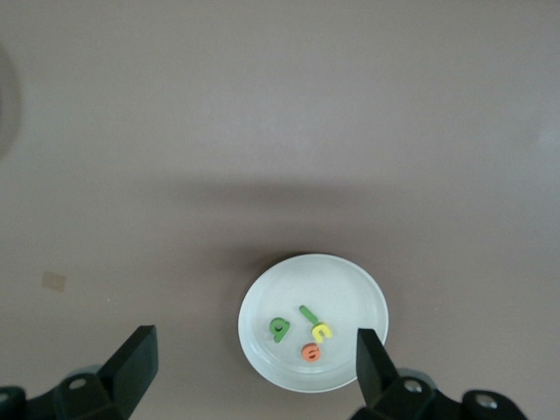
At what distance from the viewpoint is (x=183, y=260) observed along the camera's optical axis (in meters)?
0.45

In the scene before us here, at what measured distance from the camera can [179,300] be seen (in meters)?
0.46

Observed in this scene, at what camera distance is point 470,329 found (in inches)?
18.83

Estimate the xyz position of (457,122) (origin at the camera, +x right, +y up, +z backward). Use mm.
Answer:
(223, 113, -429)

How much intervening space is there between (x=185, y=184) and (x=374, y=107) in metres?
0.26

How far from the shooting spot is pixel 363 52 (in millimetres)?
413

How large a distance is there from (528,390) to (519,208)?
0.28 meters

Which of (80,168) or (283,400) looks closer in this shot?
(80,168)

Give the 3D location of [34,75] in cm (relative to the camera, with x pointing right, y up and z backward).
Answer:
(-30.3, 16.6, -41.0)

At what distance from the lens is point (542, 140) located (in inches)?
17.14

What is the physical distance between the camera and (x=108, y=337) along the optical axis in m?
0.47

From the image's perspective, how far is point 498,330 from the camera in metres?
0.48

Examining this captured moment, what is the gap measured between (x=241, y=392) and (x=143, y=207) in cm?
29.8

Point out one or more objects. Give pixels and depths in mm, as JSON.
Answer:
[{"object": "beige plate", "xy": [337, 278], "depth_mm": 457}]

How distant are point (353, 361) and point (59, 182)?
459mm

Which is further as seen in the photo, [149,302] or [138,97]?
[149,302]

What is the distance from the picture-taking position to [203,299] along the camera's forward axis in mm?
463

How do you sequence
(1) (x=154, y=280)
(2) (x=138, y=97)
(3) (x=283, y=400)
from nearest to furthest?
(2) (x=138, y=97), (1) (x=154, y=280), (3) (x=283, y=400)
